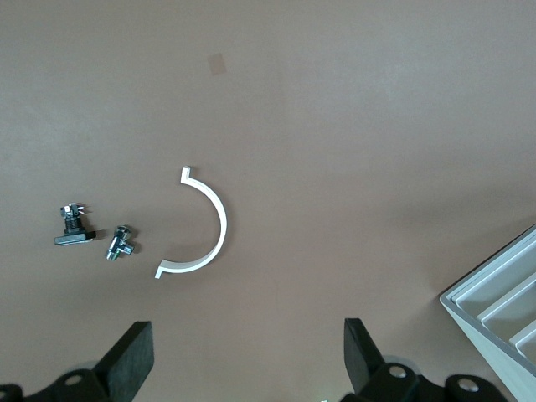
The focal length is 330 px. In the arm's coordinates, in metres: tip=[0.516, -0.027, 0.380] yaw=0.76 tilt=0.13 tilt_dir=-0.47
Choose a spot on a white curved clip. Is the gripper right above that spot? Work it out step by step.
White curved clip: pixel (170, 267)
Going straight down, the gripper lands at: (254, 194)
Offset right in the image ≈ -0.144 m
Offset up in the image ≈ -0.120 m
Image right, in the arm's axes = (cos(yaw), sin(yaw)) = (cos(0.76), sin(0.76)) = (0.725, 0.689)
Image up, in the arm's axes = (-sin(yaw), cos(yaw)) = (-0.689, 0.725)
Move = offset right × image right + offset up × image up = -0.144 × (0.725, 0.689) + (-0.120) × (-0.689, 0.725) = (-0.022, -0.186) m
Target = tip + move = (0.516, -0.027) + (-0.022, -0.186) = (0.494, -0.213) m
Length of the move = √((-0.022)² + (-0.186)²) = 0.187 m
Lined up (within 0.02 m)? 0.187 ≥ 0.02, so no
